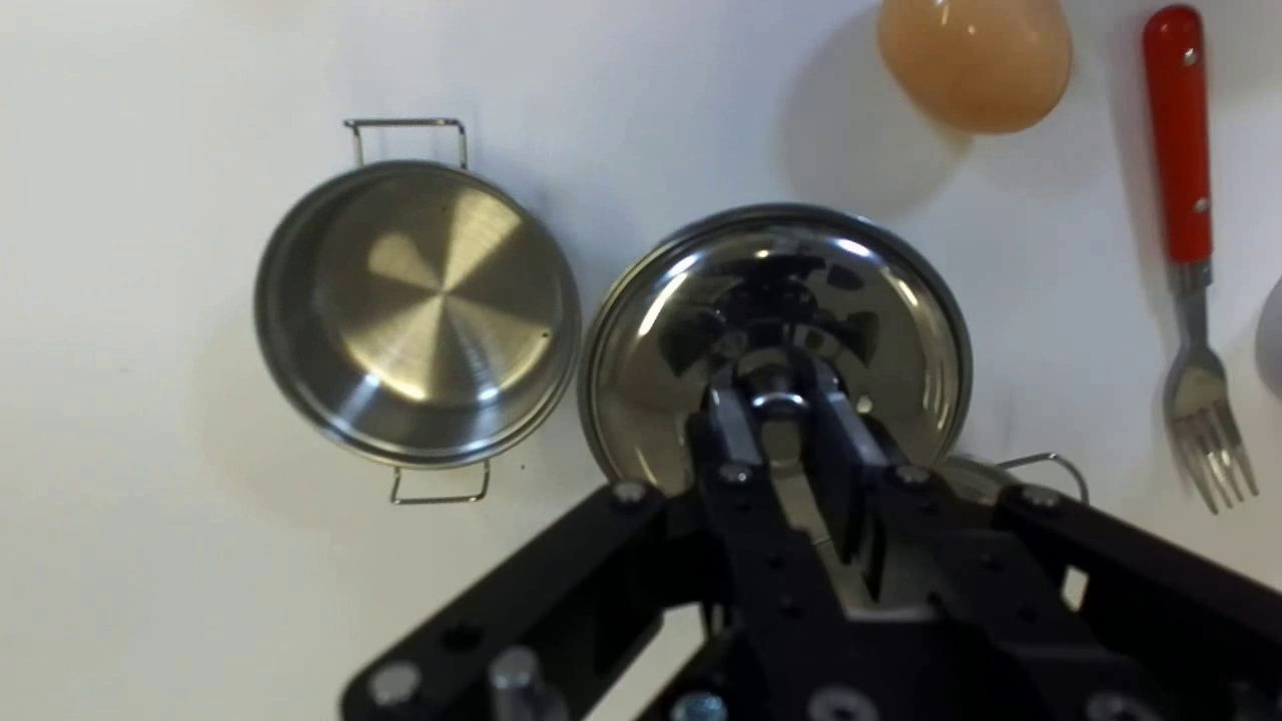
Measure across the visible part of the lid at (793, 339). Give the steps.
Real size ≈ 9.2 cm
Edge pixels: (584, 367), (963, 318)
Size in the image = sqrt((963 - 584)^2 + (367 - 318)^2) = 382 px
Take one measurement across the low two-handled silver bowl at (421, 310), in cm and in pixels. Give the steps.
Real size ≈ 9.8 cm
Edge pixels: (281, 221), (553, 407)
Size in the image = sqrt((553 - 281)^2 + (407 - 221)^2) = 330 px
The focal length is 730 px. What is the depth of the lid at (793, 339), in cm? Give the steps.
Distance from the camera = focal length * real size / size in the image = 730 * 9.2 / 382 = 17.6 cm
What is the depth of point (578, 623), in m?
0.101
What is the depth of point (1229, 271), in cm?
26.8
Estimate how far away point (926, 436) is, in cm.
18.3
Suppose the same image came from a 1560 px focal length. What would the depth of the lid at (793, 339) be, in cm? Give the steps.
Distance from the camera = focal length * real size / size in the image = 1560 * 9.2 / 382 = 37.6 cm
